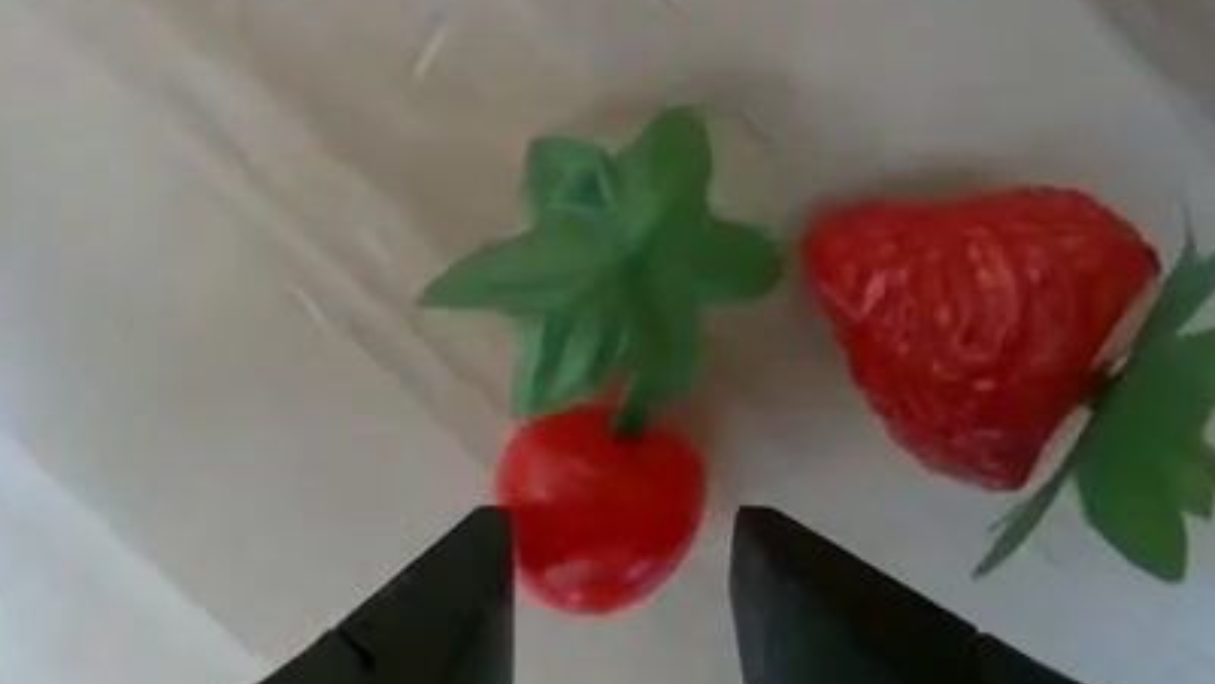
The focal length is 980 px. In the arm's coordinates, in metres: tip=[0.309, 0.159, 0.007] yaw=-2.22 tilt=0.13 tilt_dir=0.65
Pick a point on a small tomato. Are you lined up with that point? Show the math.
Small tomato: at (601, 506)
Where the gripper would land: (645, 544)
Gap right in the image ≈ -0.005 m
Gap up in the image ≈ 0.005 m
Image right, in the arm's axes = (cos(yaw), sin(yaw)) = (cos(-2.22), sin(-2.22)) = (-0.605, -0.797)
Image up, in the arm's axes = (-sin(yaw), cos(yaw)) = (0.797, -0.605)
Move = gap right × image right + gap up × image up = -0.005 × (-0.605, -0.797) + 0.005 × (0.797, -0.605) = (0.007, 0.001) m
Target = tip + move = (0.309, 0.159) + (0.007, 0.001) = (0.316, 0.160) m
Length of the move = √(0.007² + 0.001²) = 0.007 m
Lined up (within 0.02 m)? 0.007 < 0.02, so yes
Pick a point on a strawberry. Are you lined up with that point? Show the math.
Strawberry: at (986, 328)
Where the gripper would land: (645, 544)
Gap right in the image ≈ 0.032 m
Gap up in the image ≈ 0.028 m
Image right, in the arm's axes = (cos(yaw), sin(yaw)) = (cos(-2.22), sin(-2.22)) = (-0.605, -0.797)
Image up, in the arm's axes = (-sin(yaw), cos(yaw)) = (0.797, -0.605)
Move = gap right × image right + gap up × image up = 0.032 × (-0.605, -0.797) + 0.028 × (0.797, -0.605) = (0.003, -0.042) m
Target = tip + move = (0.309, 0.159) + (0.003, -0.042) = (0.312, 0.117) m
Length of the move = √(0.003² + (-0.042)²) = 0.042 m
Lined up (within 0.02 m)? 0.042 ≥ 0.02, so no
